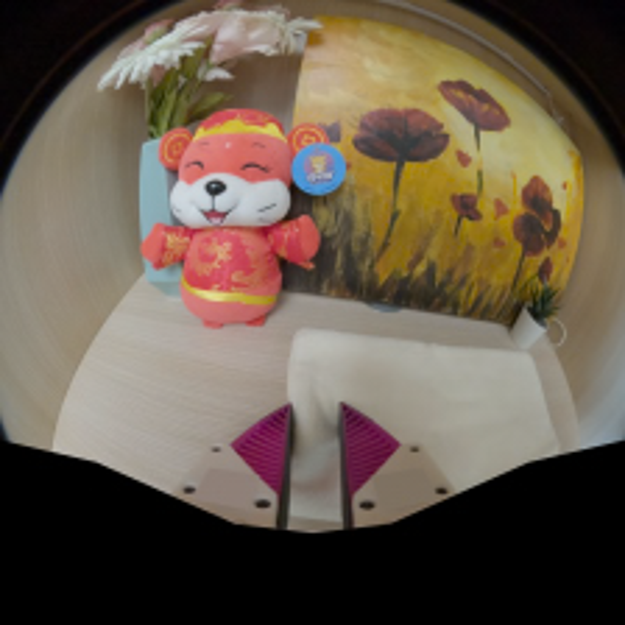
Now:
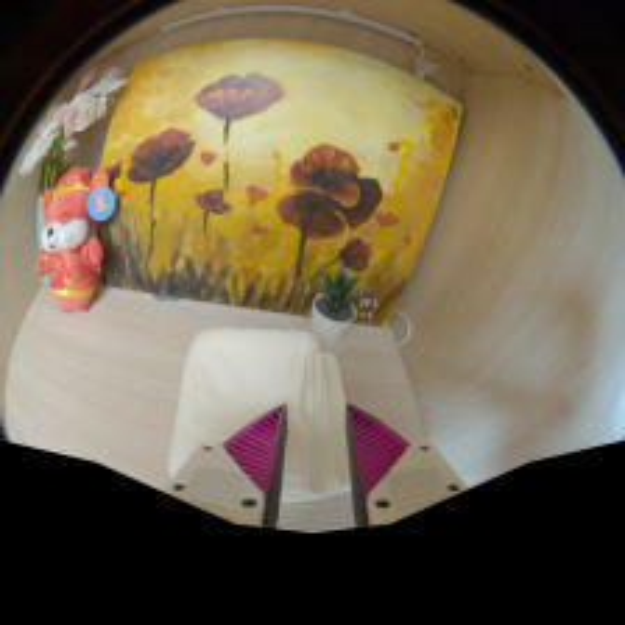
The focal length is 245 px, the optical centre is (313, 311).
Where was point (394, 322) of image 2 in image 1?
[551, 325]
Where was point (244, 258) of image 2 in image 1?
[482, 268]
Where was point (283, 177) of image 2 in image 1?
[517, 197]
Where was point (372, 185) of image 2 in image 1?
[557, 215]
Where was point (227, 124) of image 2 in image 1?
[476, 131]
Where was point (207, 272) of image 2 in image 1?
[447, 279]
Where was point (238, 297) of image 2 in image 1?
[466, 307]
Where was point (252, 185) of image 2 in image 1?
[498, 199]
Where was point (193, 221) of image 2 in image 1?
[446, 223]
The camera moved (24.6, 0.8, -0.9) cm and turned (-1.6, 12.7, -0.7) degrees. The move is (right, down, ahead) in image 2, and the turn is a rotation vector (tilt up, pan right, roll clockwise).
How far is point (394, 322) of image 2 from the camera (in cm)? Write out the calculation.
Match in image 1: (551, 325)
Lens distortion: too large to triangulate
Depth: about 38.7 cm
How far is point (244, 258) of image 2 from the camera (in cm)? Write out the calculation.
Match in image 1: (482, 268)
Lens distortion: too large to triangulate
Depth: about 30.3 cm
